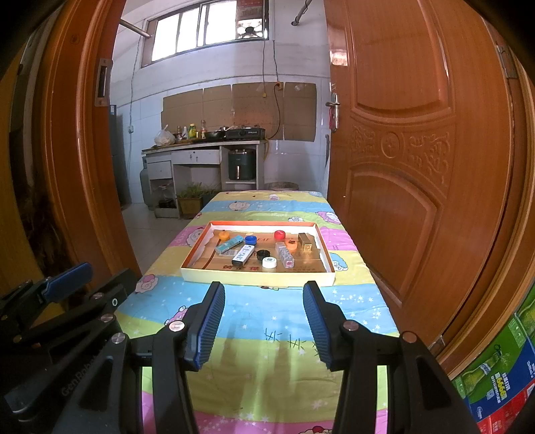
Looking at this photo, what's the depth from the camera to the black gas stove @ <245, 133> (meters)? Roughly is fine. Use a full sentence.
In this image, the depth of the black gas stove @ <245, 133> is roughly 1.54m.

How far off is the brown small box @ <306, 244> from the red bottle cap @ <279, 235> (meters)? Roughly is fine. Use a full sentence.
The red bottle cap @ <279, 235> and the brown small box @ <306, 244> are 0.09m apart.

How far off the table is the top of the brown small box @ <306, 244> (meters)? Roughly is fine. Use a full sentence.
Measured up from the table, the highest point of the brown small box @ <306, 244> is at 0.02m.

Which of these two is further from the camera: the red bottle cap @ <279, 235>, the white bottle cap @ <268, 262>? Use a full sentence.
Depth comparison of the red bottle cap @ <279, 235> and the white bottle cap @ <268, 262>: the farther is the red bottle cap.

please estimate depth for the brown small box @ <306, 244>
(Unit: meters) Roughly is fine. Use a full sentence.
From where the picture was taken, the brown small box @ <306, 244> is about 0.48m away.

